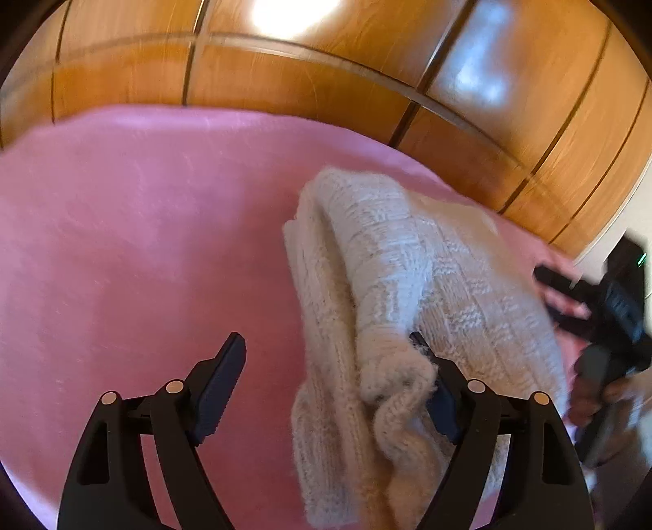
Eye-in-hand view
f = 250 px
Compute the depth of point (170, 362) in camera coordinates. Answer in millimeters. 131
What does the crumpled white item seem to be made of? Knitted fabric, perhaps wool or cotton yarn
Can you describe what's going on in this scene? A bunched-up, cream-white knitted item lies on a pink surface, with black gripper jaws reaching in from the bottom edge. On the right, a hand holds another black gripper-like device. Shiny brown panels or tiles run across the top.
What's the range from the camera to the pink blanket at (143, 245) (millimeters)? 167
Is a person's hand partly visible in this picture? Yes, part of a hand can be seen at the right side, holding a black device.
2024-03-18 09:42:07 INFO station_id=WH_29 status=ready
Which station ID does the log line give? WH_29
